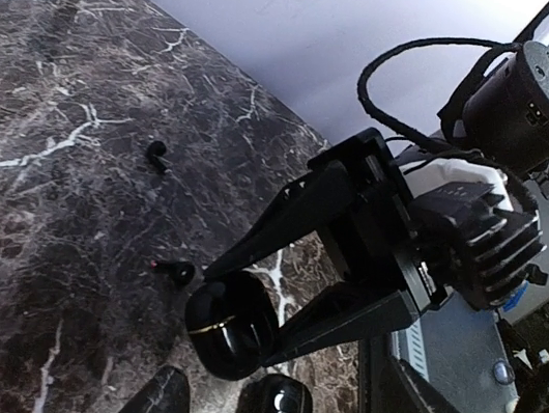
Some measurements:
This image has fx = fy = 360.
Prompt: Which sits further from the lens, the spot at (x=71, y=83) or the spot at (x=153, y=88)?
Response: the spot at (x=153, y=88)

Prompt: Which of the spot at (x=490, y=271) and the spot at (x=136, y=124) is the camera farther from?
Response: the spot at (x=136, y=124)

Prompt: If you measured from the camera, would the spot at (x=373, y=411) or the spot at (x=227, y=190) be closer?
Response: the spot at (x=373, y=411)

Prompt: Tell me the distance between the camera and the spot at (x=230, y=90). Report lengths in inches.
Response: 20.9 inches

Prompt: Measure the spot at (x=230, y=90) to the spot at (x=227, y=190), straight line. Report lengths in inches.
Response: 9.3 inches

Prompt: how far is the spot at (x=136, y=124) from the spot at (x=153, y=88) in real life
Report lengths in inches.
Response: 3.3 inches

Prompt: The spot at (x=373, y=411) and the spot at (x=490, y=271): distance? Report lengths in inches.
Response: 10.4 inches

